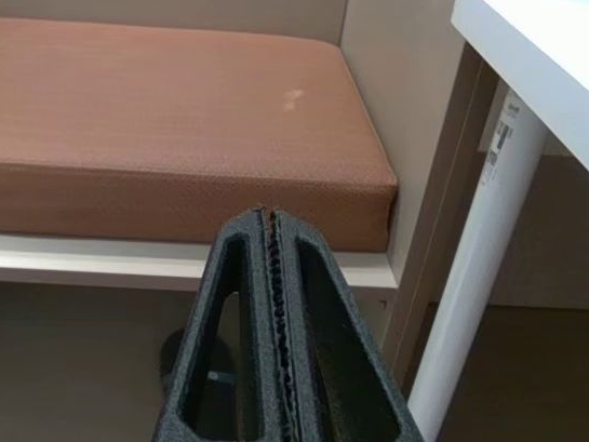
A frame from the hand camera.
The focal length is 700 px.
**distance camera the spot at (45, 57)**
87.5 centimetres

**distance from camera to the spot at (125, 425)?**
94.2 centimetres

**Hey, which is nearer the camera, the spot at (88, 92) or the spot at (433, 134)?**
the spot at (433, 134)

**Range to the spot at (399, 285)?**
71.1 centimetres

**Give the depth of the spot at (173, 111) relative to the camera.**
78.4 centimetres

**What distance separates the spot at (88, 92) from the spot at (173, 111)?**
11.0 centimetres

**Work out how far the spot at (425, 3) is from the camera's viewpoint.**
68.6 centimetres

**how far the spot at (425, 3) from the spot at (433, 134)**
13.3 centimetres

